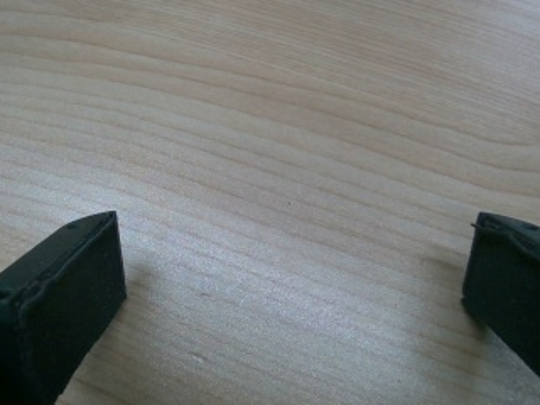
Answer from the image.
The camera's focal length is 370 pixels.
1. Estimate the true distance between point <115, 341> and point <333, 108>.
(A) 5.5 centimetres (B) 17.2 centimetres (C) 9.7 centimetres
(C) 9.7 centimetres
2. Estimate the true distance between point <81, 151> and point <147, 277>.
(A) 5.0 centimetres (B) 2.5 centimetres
(A) 5.0 centimetres
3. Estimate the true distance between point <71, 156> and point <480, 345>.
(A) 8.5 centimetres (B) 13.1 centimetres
(B) 13.1 centimetres
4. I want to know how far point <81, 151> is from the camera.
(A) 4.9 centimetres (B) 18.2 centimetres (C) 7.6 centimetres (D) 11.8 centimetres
(D) 11.8 centimetres
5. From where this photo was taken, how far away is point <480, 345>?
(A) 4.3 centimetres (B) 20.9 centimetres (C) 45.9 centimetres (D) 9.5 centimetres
(D) 9.5 centimetres
